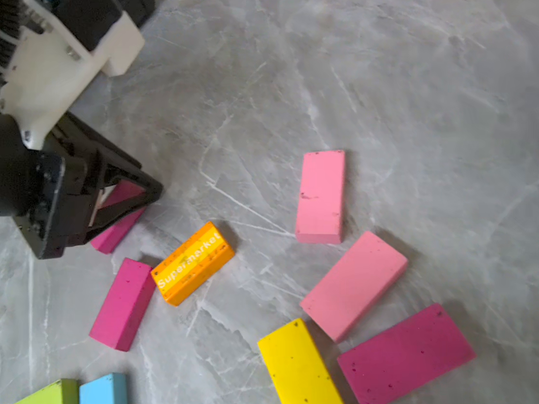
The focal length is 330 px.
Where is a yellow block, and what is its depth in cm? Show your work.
Pixel: (305, 386)
Endpoints: (280, 398), (329, 374)
Size in pixels = √((329 − 280)² + (398 − 374)²) = 55 px
Real size ≈ 2.9 cm
Distance = focal length × real size / size in pixels = 330 × 2.9 / 55 = 17.4 cm
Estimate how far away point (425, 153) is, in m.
0.220
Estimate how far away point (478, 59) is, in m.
0.234
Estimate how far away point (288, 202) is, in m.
0.243
